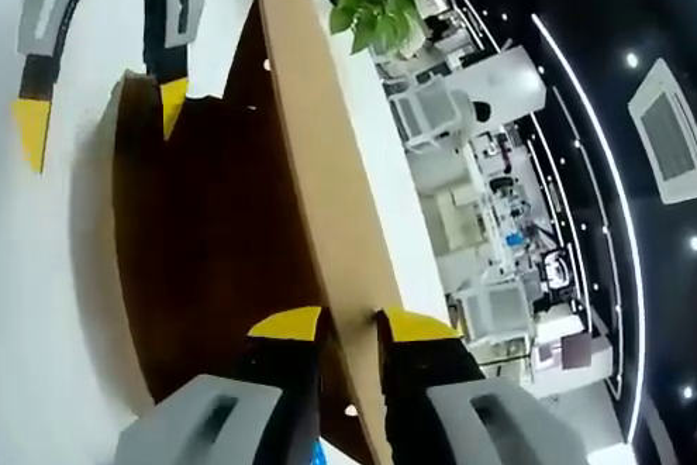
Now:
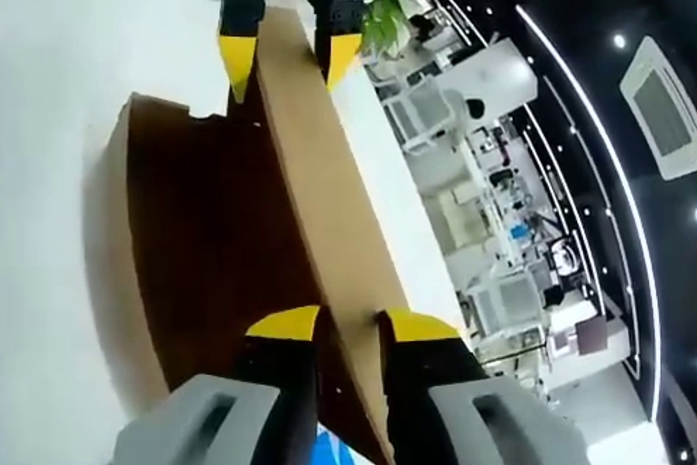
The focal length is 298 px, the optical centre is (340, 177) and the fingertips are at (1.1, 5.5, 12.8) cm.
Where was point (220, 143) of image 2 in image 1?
[214, 126]
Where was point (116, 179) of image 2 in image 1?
[104, 158]
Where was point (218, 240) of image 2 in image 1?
[207, 224]
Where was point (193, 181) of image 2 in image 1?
[184, 161]
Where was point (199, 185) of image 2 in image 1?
[190, 166]
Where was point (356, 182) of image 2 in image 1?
[361, 177]
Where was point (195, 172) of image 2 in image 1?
[186, 153]
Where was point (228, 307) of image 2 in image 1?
[216, 299]
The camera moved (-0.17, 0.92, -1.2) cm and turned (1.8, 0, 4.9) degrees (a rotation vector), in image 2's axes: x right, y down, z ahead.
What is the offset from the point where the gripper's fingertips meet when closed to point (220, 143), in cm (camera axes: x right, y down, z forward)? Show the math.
Match in image 1: (214, 126)
Lens distortion: small
Corrected for the turn = (214, 126) rotated by (-1.8, 0, -4.9) degrees = (211, 146)
Disparity in x = 211 - 220 = -9 px, too small to triangulate
Depth ~ 28.1 cm
Right of the camera ~ -12.1 cm
Down from the camera ~ -3.4 cm
Offset = (right, down, depth) - fingertips = (-12.1, -3.4, 28.1) - (1.1, 5.5, 12.8) = (-13.2, -8.9, 15.3) cm
Would the fingertips close on that exact spot? no
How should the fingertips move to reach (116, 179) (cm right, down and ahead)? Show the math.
Match in image 1: (104, 158)
Lens distortion: too large to triangulate
Depth ~ 21.8 cm
Right of the camera ~ -20.8 cm
Down from the camera ~ 0.2 cm
Offset = (right, down, depth) - fingertips = (-20.8, 0.2, 21.8) - (1.1, 5.5, 12.8) = (-21.9, -5.3, 9.0) cm
Would the fingertips close on that exact spot? no
